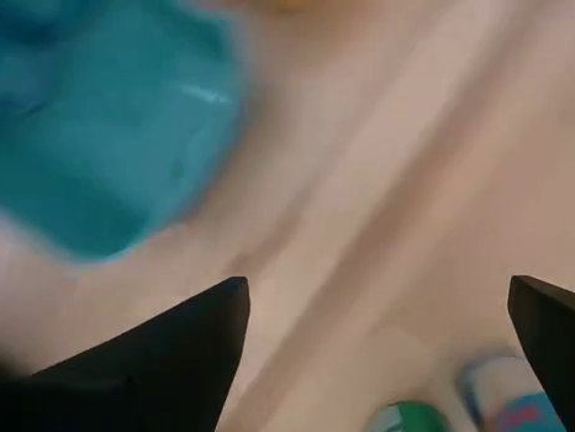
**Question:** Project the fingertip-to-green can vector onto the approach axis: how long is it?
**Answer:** 94 mm

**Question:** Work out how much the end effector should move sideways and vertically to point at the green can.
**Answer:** 31 mm right, 145 mm down

